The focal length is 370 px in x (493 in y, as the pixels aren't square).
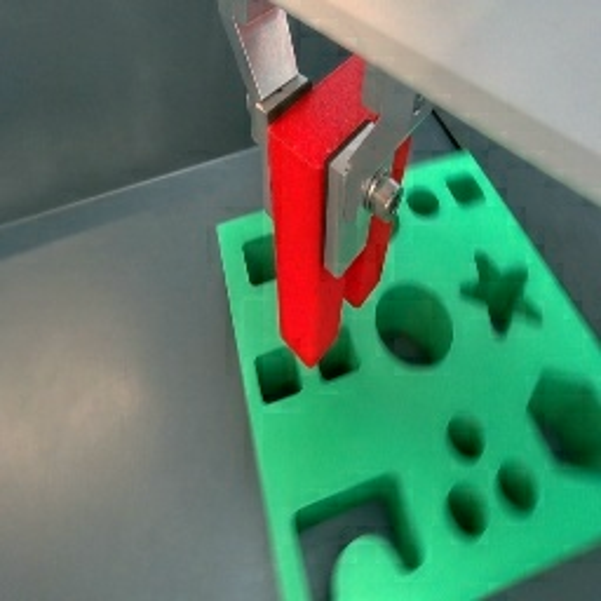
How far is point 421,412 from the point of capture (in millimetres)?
222

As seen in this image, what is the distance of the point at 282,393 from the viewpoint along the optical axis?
0.275 m

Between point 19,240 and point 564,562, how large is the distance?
0.484m

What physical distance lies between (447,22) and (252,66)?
69 millimetres

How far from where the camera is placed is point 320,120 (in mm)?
122

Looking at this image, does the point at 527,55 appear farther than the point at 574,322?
No

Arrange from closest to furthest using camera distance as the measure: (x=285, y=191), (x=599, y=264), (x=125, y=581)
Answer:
(x=285, y=191) → (x=125, y=581) → (x=599, y=264)

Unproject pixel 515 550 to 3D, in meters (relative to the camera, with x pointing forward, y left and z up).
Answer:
(0.188, -0.115, -0.098)

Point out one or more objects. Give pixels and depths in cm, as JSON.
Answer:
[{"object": "green block", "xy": [327, 449], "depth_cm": 21.4}]

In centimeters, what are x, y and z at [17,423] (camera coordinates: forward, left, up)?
(27.4, 20.9, -7.0)

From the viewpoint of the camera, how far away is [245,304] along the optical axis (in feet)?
0.847

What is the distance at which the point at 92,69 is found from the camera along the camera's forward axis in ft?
1.064

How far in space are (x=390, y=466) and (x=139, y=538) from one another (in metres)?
0.166

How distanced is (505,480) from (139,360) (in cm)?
26.7

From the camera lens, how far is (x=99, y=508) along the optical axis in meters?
0.247

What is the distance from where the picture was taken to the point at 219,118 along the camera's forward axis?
382 mm

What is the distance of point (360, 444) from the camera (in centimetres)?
21.4

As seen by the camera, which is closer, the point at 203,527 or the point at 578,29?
the point at 578,29
